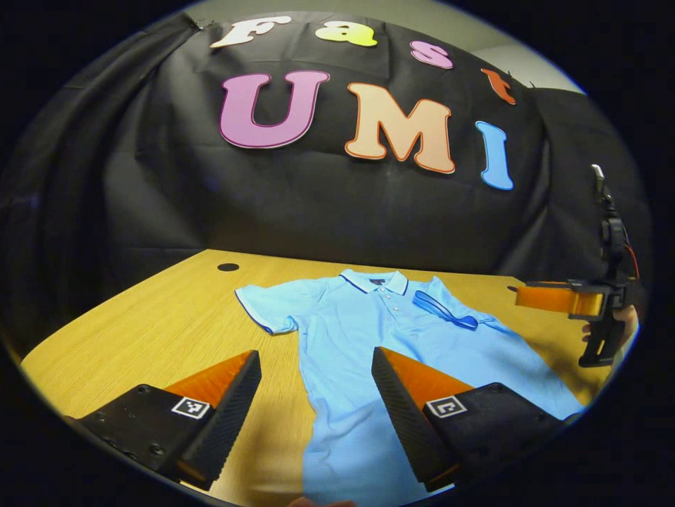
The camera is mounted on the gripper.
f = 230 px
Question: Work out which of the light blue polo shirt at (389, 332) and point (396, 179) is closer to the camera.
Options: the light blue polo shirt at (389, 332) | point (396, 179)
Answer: the light blue polo shirt at (389, 332)

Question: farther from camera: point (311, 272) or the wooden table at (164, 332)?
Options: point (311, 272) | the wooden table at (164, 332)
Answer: point (311, 272)

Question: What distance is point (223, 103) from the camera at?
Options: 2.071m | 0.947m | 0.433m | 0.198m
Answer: 0.433m

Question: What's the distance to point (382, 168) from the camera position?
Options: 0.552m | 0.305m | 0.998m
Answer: 0.552m

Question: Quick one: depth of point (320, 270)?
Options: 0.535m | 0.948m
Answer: 0.535m

